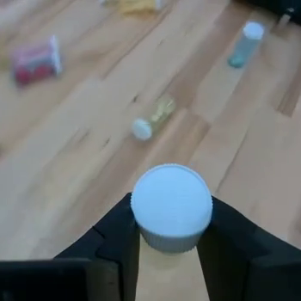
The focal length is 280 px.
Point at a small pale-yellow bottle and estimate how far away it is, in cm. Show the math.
Position in the image: (170, 211)
Endpoints: (155, 166), (191, 249)
Size in the image = √((191 − 155)² + (249 − 166)²) = 90 px
Real size ≈ 2.9 cm
Distance from the camera = focal length × real size / size in the image = 280 × 2.9 / 90 = 9.0 cm
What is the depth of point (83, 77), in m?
0.38
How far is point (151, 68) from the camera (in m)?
0.40
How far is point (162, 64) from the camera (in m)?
0.41
